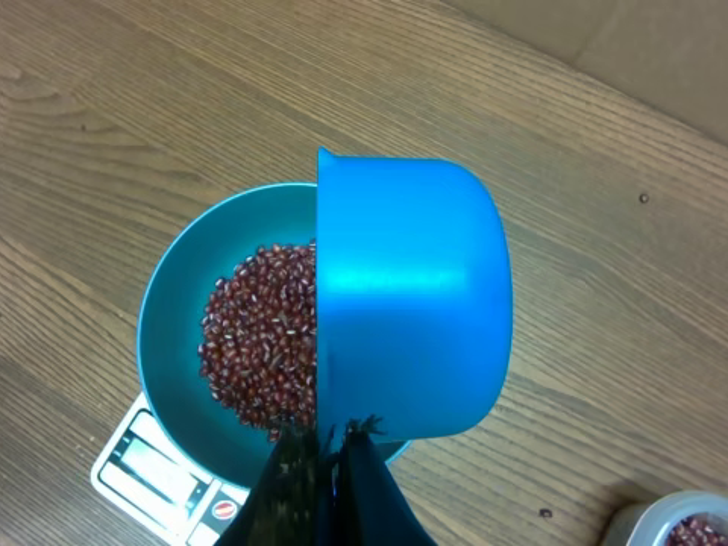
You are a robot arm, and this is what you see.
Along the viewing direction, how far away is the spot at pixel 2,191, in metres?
0.372m.

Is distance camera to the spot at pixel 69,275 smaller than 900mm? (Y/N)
Y.

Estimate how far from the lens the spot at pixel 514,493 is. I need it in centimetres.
About 34.4cm.

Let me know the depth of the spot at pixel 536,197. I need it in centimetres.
That's 40.0cm.

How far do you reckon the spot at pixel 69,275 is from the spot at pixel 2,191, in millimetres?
They're about 92mm apart.

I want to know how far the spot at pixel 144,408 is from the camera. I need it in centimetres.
It's about 32.1cm away.

